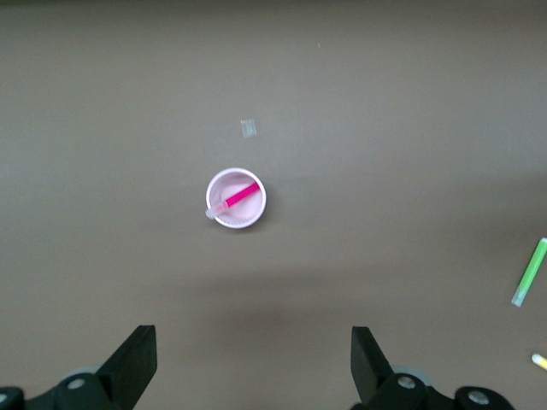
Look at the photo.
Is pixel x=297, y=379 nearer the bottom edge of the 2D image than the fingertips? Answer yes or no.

Yes.

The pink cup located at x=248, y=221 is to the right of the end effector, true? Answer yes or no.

No.

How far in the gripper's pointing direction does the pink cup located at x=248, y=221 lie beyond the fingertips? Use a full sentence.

The approach-axis offset between the TCP and the pink cup located at x=248, y=221 is 37.5 centimetres.

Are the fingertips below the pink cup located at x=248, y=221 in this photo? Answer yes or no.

Yes.

